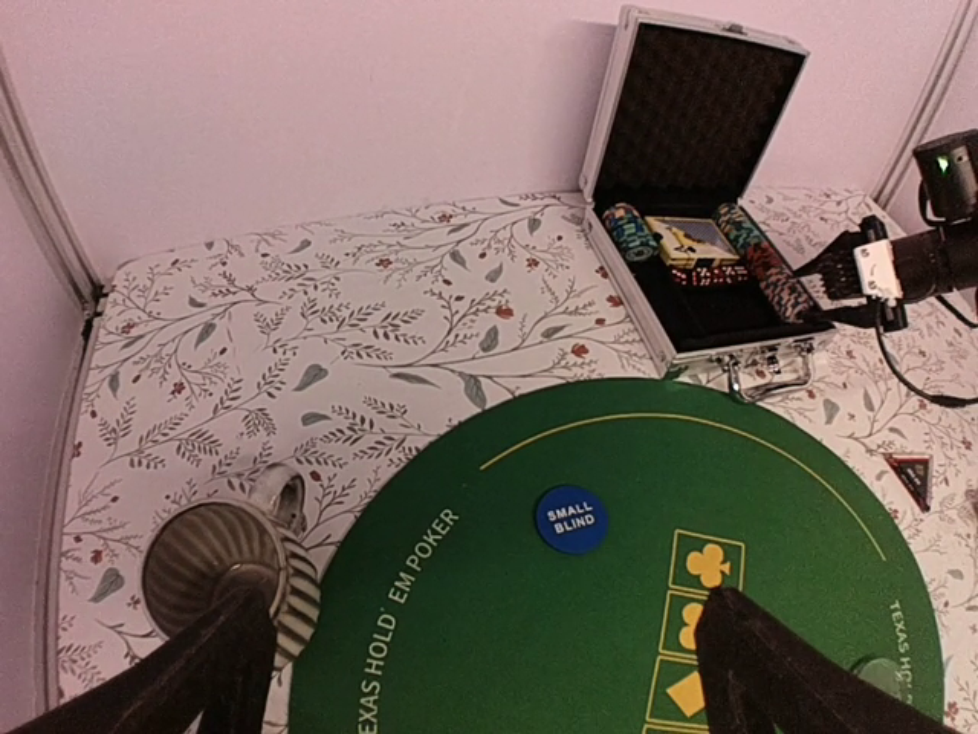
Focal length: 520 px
After exchanging the two side halves of this picture, would the right half contain the cup at (219, 546)? yes
If the cup at (219, 546) were moved to the other side of the blue disc at (572, 516), which way would it travel in the picture, right or left? right
Is the gripper's horizontal pixel coordinate larger or smaller than the blue disc at (572, 516)'s, when x is measured from the right edge of the camera image? larger
